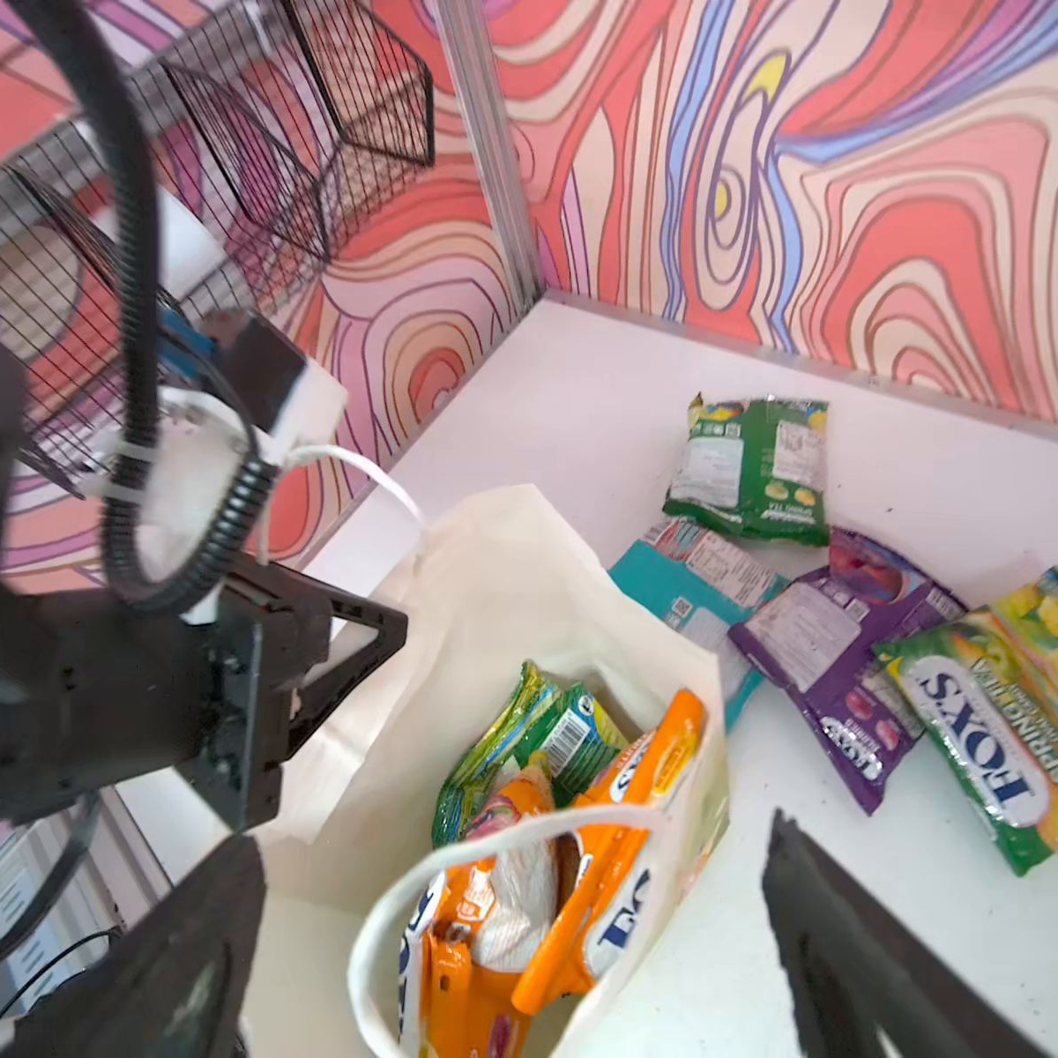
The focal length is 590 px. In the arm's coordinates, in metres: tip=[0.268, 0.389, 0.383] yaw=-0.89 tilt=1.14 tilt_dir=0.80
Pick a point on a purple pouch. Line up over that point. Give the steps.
Purple pouch: at (837, 661)
Going straight down, the gripper lands at: (627, 964)
Gap right in the picture ≈ 0.150 m
Gap up in the picture ≈ 0.169 m
Picture right, in the arm's axes = (cos(yaw), sin(yaw)) = (cos(-0.89), sin(-0.89)) = (0.629, -0.777)
Picture up, in the arm's axes = (-sin(yaw), cos(yaw)) = (0.777, 0.629)
Move = gap right × picture right + gap up × picture up = 0.150 × (0.629, -0.777) + 0.169 × (0.777, 0.629) = (0.226, -0.010) m
Goal = tip + move = (0.268, 0.389) + (0.226, -0.010) = (0.494, 0.379) m
Length of the move = √(0.226² + (-0.010)²) = 0.226 m
Lined up before moving (within 0.02 m)? 0.226 ≥ 0.02, so no
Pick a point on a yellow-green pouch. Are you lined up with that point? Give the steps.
Yellow-green pouch: at (1047, 726)
Going straight down, the gripper lands at: (627, 964)
Gap right in the picture ≈ 0.255 m
Gap up in the picture ≈ 0.120 m
Picture right, in the arm's axes = (cos(yaw), sin(yaw)) = (cos(-0.89), sin(-0.89)) = (0.629, -0.777)
Picture up, in the arm's axes = (-sin(yaw), cos(yaw)) = (0.777, 0.629)
Move = gap right × picture right + gap up × picture up = 0.255 × (0.629, -0.777) + 0.120 × (0.777, 0.629) = (0.254, -0.123) m
Goal = tip + move = (0.268, 0.389) + (0.254, -0.123) = (0.522, 0.266) m
Length of the move = √(0.254² + (-0.123)²) = 0.282 m
Lined up (within 0.02 m)? 0.282 ≥ 0.02, so no
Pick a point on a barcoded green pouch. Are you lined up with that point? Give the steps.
Barcoded green pouch: at (562, 734)
Going straight down, the gripper lands at: (627, 964)
Gap right in the picture ≈ -0.031 m
Gap up in the picture ≈ 0.108 m
Picture right, in the arm's axes = (cos(yaw), sin(yaw)) = (cos(-0.89), sin(-0.89)) = (0.629, -0.777)
Picture up, in the arm's axes = (-sin(yaw), cos(yaw)) = (0.777, 0.629)
Move = gap right × picture right + gap up × picture up = -0.031 × (0.629, -0.777) + 0.108 × (0.777, 0.629) = (0.064, 0.092) m
Goal = tip + move = (0.268, 0.389) + (0.064, 0.092) = (0.332, 0.481) m
Length of the move = √(0.064² + 0.092²) = 0.112 m
Lined up (within 0.02 m)? 0.112 ≥ 0.02, so no
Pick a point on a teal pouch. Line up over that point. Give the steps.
Teal pouch: at (681, 579)
Going straight down, the gripper lands at: (627, 964)
Gap right in the picture ≈ 0.057 m
Gap up in the picture ≈ 0.246 m
Picture right, in the arm's axes = (cos(yaw), sin(yaw)) = (cos(-0.89), sin(-0.89)) = (0.629, -0.777)
Picture up, in the arm's axes = (-sin(yaw), cos(yaw)) = (0.777, 0.629)
Move = gap right × picture right + gap up × picture up = 0.057 × (0.629, -0.777) + 0.246 × (0.777, 0.629) = (0.227, 0.110) m
Goal = tip + move = (0.268, 0.389) + (0.227, 0.110) = (0.495, 0.499) m
Length of the move = √(0.227² + 0.110²) = 0.252 m
Lined up before moving (within 0.02 m)? 0.252 ≥ 0.02, so no
